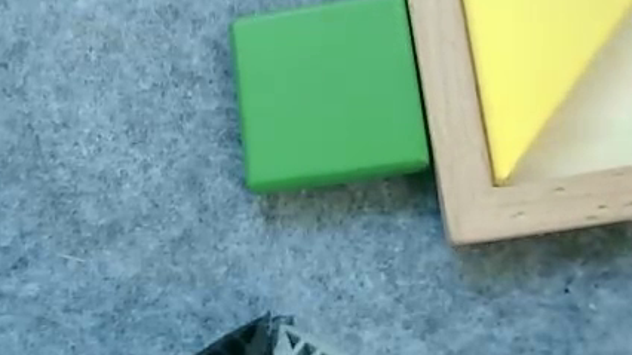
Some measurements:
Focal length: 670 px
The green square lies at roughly 12.4cm from the camera.
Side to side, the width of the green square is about 3.3cm.
